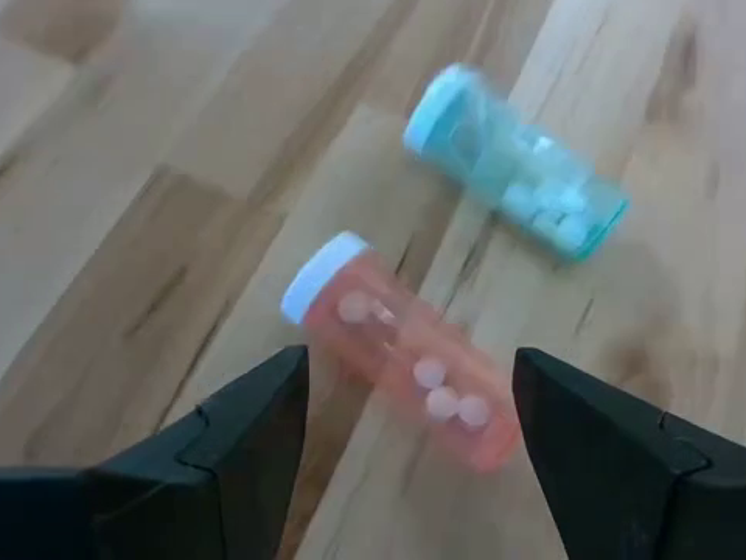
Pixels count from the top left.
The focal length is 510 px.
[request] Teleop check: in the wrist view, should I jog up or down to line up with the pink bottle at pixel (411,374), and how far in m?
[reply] Down 0.013 meters.
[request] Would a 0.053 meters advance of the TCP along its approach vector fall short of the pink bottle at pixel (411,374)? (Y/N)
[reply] N.
